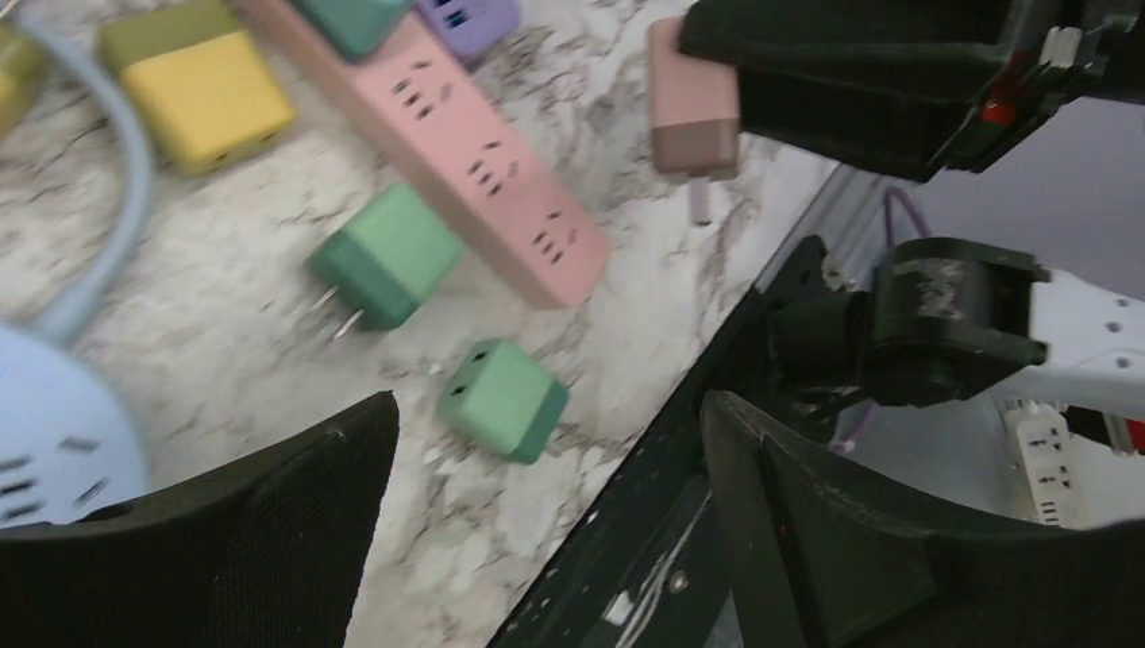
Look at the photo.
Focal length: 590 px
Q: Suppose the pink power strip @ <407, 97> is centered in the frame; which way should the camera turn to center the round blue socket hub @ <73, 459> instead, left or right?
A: left
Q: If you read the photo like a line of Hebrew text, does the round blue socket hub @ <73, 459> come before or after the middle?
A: after
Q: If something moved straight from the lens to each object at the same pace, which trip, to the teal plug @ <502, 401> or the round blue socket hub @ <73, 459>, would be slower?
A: the teal plug
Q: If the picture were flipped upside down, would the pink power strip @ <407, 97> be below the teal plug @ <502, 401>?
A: yes
